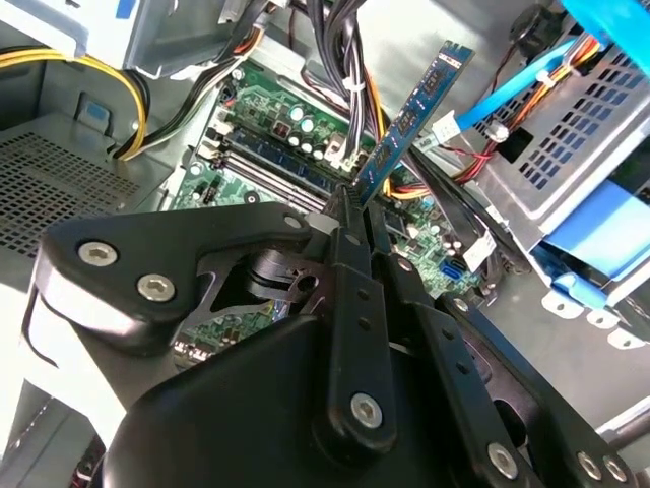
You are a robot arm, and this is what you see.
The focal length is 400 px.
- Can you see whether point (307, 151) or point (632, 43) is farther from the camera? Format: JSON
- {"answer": "point (307, 151)"}
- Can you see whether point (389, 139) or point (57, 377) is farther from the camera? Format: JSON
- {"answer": "point (389, 139)"}
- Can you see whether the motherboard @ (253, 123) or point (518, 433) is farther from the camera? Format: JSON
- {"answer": "motherboard @ (253, 123)"}
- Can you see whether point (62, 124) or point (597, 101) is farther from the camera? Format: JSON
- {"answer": "point (62, 124)"}
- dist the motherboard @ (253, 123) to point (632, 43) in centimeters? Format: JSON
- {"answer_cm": 21}
